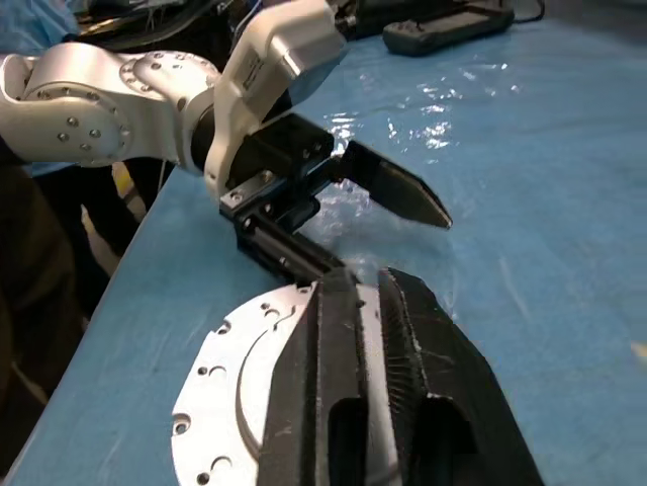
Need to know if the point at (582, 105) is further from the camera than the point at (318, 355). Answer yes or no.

yes

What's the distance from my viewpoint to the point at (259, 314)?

about 15.2 cm

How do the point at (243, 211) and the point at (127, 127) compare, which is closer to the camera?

the point at (243, 211)

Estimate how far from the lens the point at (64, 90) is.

about 20.8 cm

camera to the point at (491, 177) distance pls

about 28.4 cm

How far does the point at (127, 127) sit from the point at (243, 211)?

about 9.9 cm

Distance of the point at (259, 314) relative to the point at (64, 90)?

about 16.7 cm

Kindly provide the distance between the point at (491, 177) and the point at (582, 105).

about 16.0 cm

